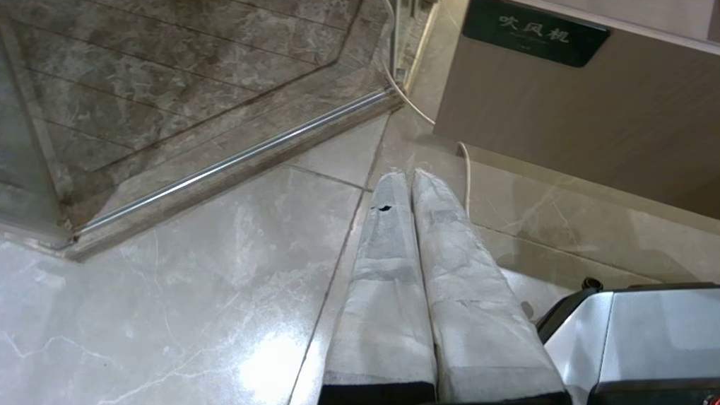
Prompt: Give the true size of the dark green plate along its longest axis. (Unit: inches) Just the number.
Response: 3.7

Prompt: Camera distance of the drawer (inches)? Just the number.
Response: 15.0

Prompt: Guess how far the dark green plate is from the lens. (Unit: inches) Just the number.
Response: 12.5

